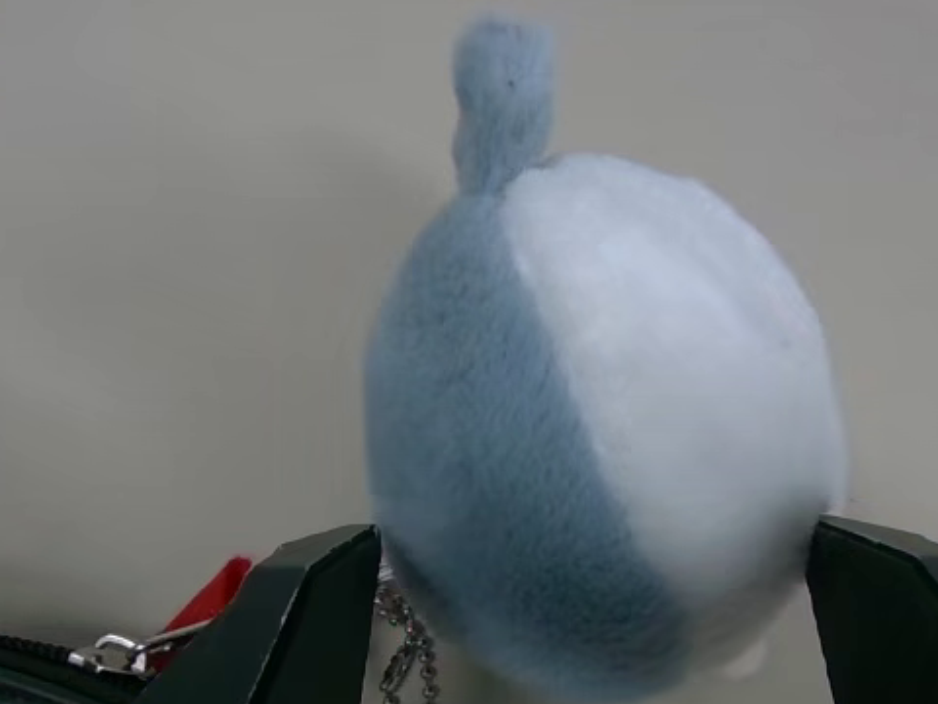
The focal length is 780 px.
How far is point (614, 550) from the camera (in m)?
0.084
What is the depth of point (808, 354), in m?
0.097
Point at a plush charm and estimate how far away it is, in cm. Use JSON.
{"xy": [608, 427], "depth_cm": 8.2}
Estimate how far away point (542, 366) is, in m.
0.083
